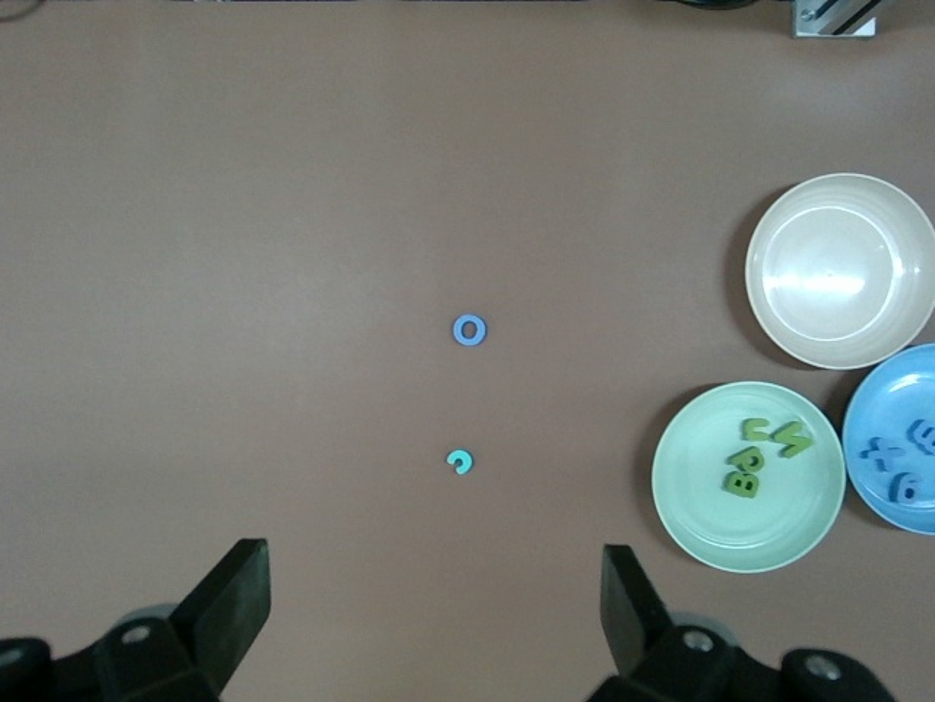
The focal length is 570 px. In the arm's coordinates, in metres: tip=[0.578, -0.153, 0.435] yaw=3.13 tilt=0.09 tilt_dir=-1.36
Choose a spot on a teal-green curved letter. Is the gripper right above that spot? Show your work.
Teal-green curved letter: pixel (460, 462)
Where the gripper would land: (472, 416)
Error right in the picture ≈ -0.012 m
Error up in the picture ≈ -0.048 m
Picture right, in the arm's axes = (cos(yaw), sin(yaw)) = (cos(3.13), sin(3.13)) = (-1.000, 0.012)
Picture up, in the arm's axes = (-sin(yaw), cos(yaw)) = (-0.012, -1.000)
Move = error right × picture right + error up × picture up = -0.012 × (-1.000, 0.012) + (-0.048) × (-0.012, -1.000) = (0.013, 0.048) m
New position = tip + move = (0.578, -0.153) + (0.013, 0.048) = (0.591, -0.105) m
Length of the move = √(0.013² + 0.048²) = 0.050 m
Lined up (within 0.02 m)? 0.050 ≥ 0.02, so no
